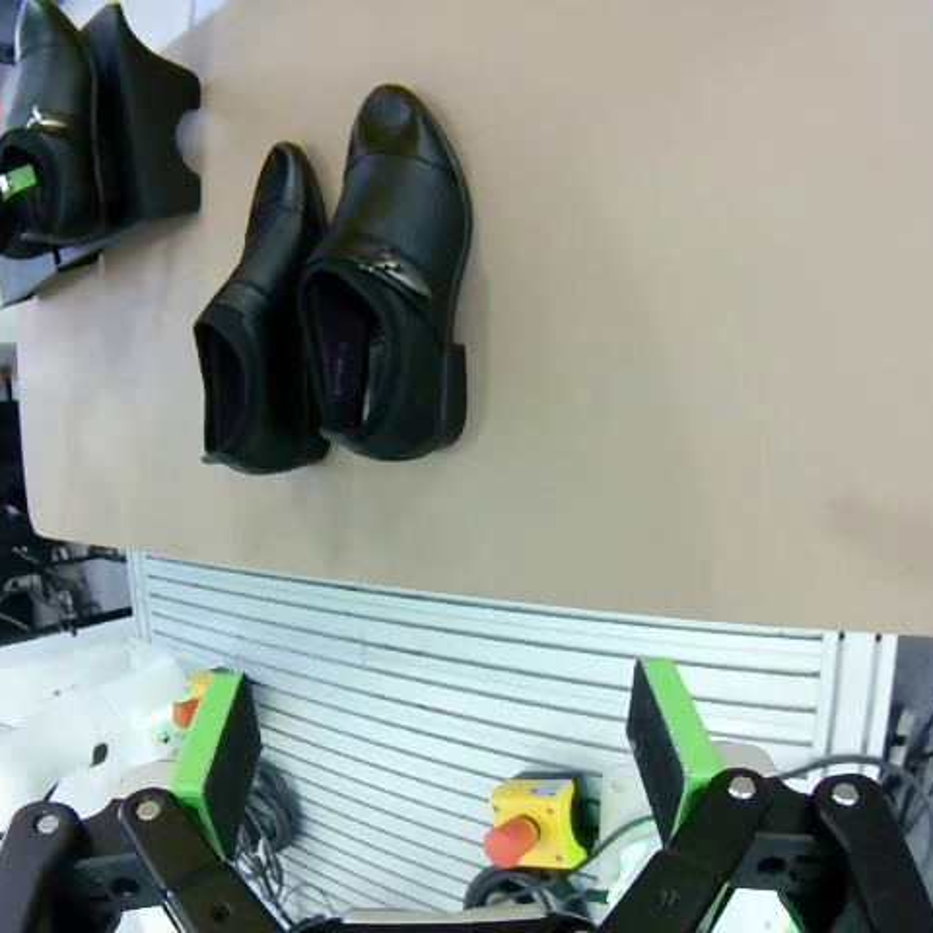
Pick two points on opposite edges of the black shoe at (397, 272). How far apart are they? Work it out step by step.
Physical size ≈ 10.1 cm
Edge pixels: (306, 270), (462, 275)
Apparent size = √((462 - 306)² + (275 - 270)²) = 156 px
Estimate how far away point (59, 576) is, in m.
3.023
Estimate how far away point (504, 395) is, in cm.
46.4
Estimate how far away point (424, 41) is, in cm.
46.7
